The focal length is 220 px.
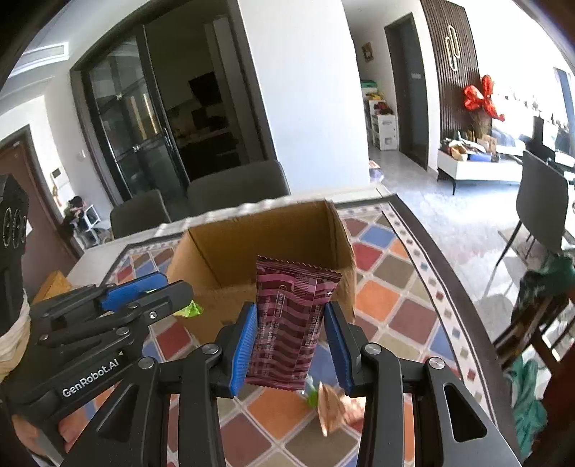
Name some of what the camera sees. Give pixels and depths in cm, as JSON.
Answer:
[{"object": "tan packet", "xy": [334, 406], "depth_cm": 19.8}, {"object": "maroon wrapper", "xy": [287, 323], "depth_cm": 12.0}]

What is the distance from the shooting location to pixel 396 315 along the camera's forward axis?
0.306 m

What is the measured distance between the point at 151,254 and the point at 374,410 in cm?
72.5

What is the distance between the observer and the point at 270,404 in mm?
240

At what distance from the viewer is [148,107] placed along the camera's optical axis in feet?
3.782

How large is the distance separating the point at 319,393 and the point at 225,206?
2.167 ft

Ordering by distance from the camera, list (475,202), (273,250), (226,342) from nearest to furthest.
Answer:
(226,342) → (273,250) → (475,202)

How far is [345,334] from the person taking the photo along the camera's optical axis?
8.7 cm

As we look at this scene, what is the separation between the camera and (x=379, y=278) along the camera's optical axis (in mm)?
371

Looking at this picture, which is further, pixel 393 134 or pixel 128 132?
pixel 393 134

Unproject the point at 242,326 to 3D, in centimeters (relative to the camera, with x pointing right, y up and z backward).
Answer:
(-2.2, -3.6, -9.5)

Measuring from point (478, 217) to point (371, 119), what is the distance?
2585 millimetres

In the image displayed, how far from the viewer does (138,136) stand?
128.6 cm

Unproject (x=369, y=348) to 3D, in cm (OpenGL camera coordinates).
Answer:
(3.0, -3.9, -7.5)

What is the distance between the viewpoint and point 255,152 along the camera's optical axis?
4.923 ft

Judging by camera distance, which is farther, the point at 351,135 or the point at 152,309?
the point at 351,135

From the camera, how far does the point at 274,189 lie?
2.348 feet

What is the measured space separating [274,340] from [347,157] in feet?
4.701
